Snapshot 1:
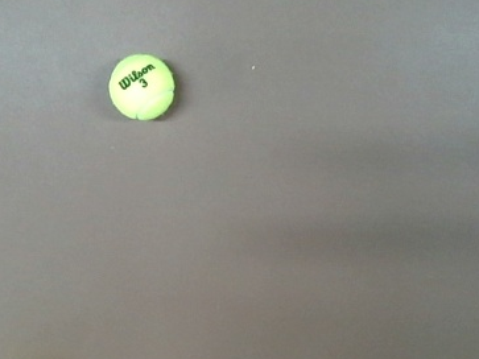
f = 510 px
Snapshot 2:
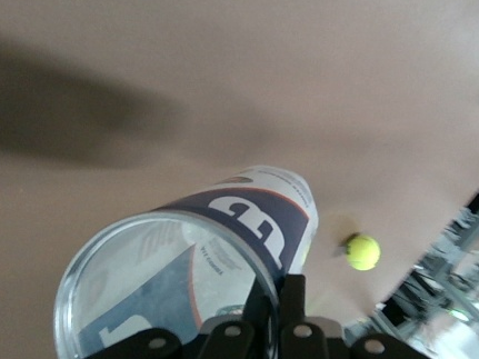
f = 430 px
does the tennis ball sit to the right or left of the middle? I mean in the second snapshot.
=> Right
